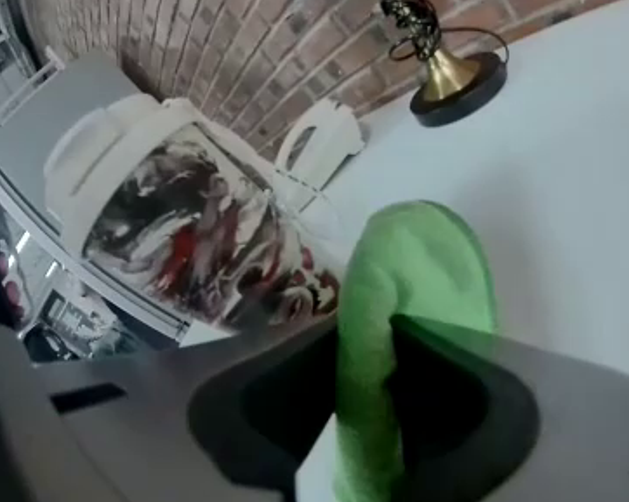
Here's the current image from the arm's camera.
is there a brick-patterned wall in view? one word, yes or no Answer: yes
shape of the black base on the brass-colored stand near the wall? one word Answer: round
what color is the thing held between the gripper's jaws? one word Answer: green
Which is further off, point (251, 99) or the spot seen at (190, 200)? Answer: point (251, 99)
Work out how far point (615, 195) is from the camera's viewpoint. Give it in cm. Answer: 8.3
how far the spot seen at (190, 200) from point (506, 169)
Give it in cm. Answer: 20.4
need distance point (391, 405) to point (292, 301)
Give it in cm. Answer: 6.4
